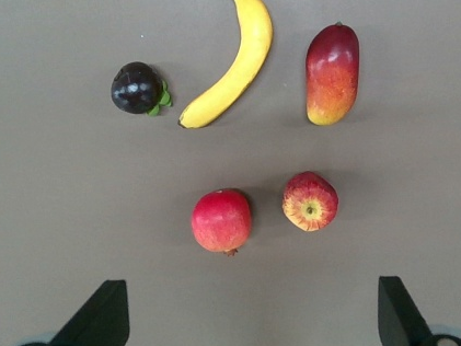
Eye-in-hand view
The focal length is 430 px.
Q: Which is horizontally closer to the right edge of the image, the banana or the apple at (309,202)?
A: the apple
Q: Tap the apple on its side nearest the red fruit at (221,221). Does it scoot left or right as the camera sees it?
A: right
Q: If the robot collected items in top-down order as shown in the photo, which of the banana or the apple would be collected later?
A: the apple
